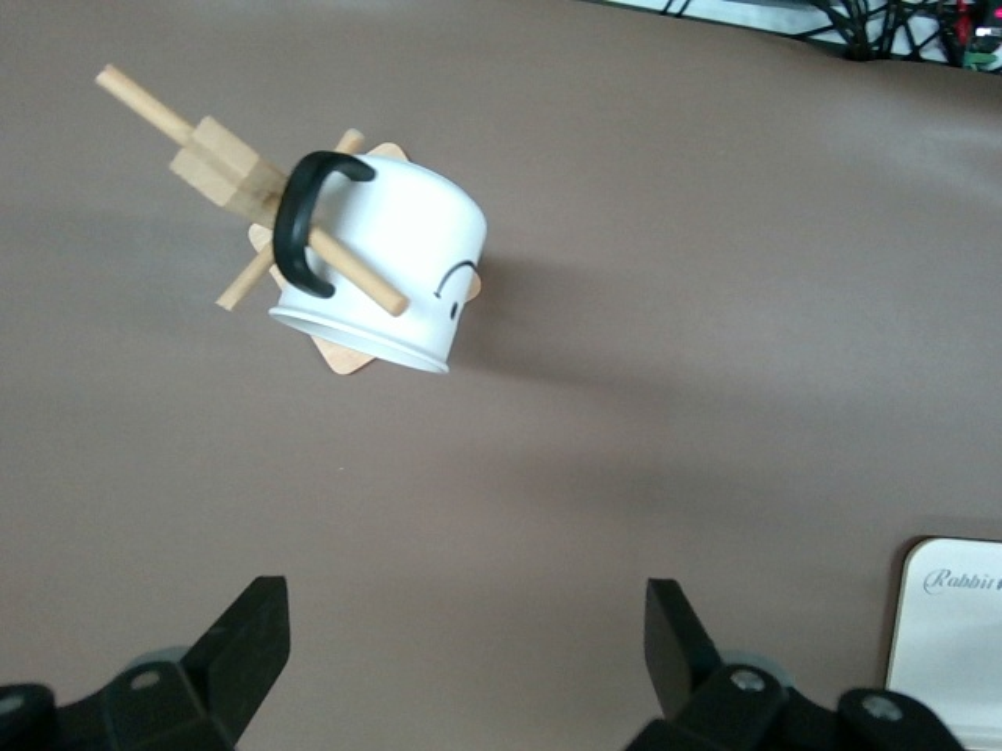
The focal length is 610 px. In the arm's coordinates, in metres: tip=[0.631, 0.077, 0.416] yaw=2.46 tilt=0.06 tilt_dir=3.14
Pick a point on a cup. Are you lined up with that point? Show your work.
Cup: at (404, 219)
Spot straight below the gripper: (476, 424)
Gap right in the picture ≈ -0.029 m
Gap up in the picture ≈ 0.132 m
Picture right, in the arm's axes = (cos(yaw), sin(yaw)) = (cos(2.46), sin(2.46)) = (-0.777, 0.630)
Picture up, in the arm's axes = (-sin(yaw), cos(yaw)) = (-0.630, -0.777)
Move = gap right × picture right + gap up × picture up = -0.029 × (-0.777, 0.630) + 0.132 × (-0.630, -0.777) = (-0.061, -0.121) m
New position = tip + move = (0.631, 0.077) + (-0.061, -0.121) = (0.570, -0.044) m
Length of the move = √((-0.061)² + (-0.121)²) = 0.136 m
Lined up (within 0.02 m)? 0.136 ≥ 0.02, so no
